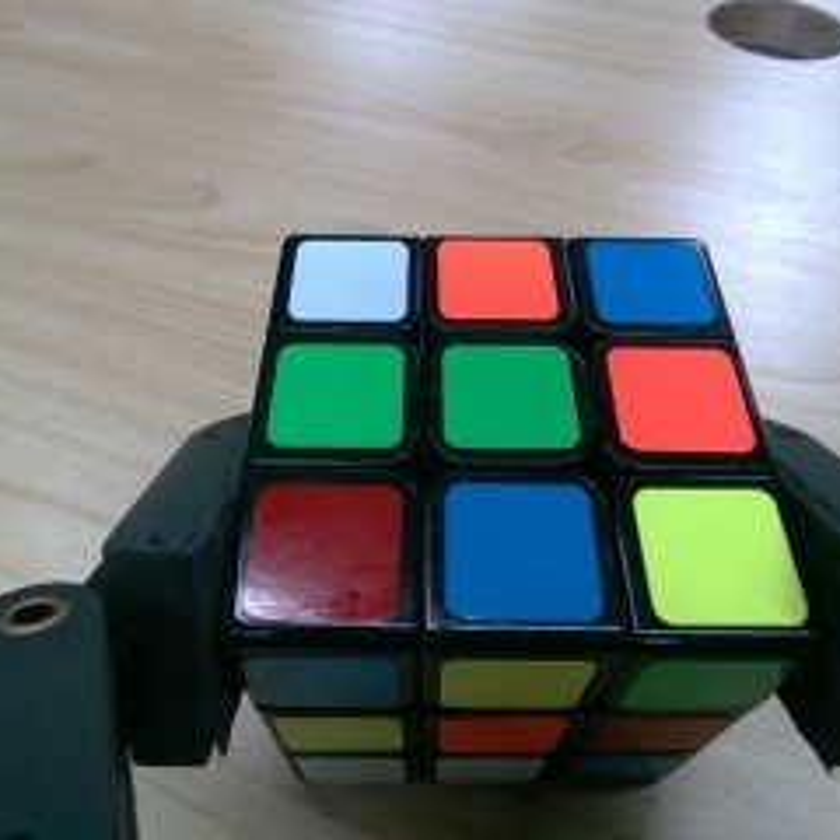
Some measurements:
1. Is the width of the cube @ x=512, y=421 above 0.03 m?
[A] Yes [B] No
[A] Yes
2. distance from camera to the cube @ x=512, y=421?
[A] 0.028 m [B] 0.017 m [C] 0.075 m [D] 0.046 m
[C] 0.075 m
